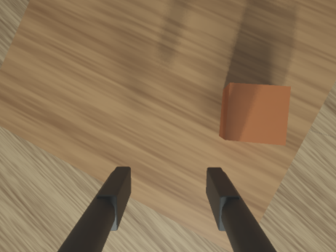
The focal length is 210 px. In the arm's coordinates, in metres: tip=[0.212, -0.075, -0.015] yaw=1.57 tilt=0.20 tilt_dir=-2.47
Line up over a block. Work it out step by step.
Block: pixel (254, 113)
Spot straight below the gripper: (175, 165)
Error right in the image ≈ 0.054 m
Error up in the image ≈ 0.043 m
Image right, in the arm's axes = (cos(yaw), sin(yaw)) = (cos(1.57), sin(1.57)) = (0.001, 1.000)
Image up, in the arm's axes = (-sin(yaw), cos(yaw)) = (-1.000, 0.001)
Move = error right · image right + error up · image up = 0.054 · (0.001, 1.000) + 0.043 · (-1.000, 0.001) = (-0.043, 0.054) m
Target = tip + move = (0.212, -0.075) + (-0.043, 0.054) = (0.169, -0.021) m
Distance to move = √((-0.043)² + 0.054²) = 0.069 m
Lined up before moving (within 0.02 m)? 0.069 ≥ 0.02, so no
